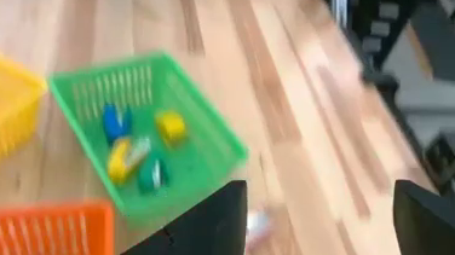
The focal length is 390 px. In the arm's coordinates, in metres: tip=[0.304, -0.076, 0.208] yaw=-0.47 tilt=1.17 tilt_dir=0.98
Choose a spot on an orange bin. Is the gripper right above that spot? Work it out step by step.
Orange bin: pixel (44, 239)
Where the gripper would land: below the image
Gap right in the image ≈ -0.135 m
Gap up in the image ≈ 0.075 m
Image right, in the arm's axes = (cos(yaw), sin(yaw)) = (cos(-0.47), sin(-0.47)) = (0.892, -0.453)
Image up, in the arm's axes = (-sin(yaw), cos(yaw)) = (0.453, 0.892)
Move = gap right × image right + gap up × image up = -0.135 × (0.892, -0.453) + 0.075 × (0.453, 0.892) = (-0.086, 0.128) m
New position = tip + move = (0.304, -0.076) + (-0.086, 0.128) = (0.218, 0.052) m
Distance to move = √((-0.086)² + 0.128²) = 0.154 m
Lined up (within 0.02 m)? 0.154 ≥ 0.02, so no
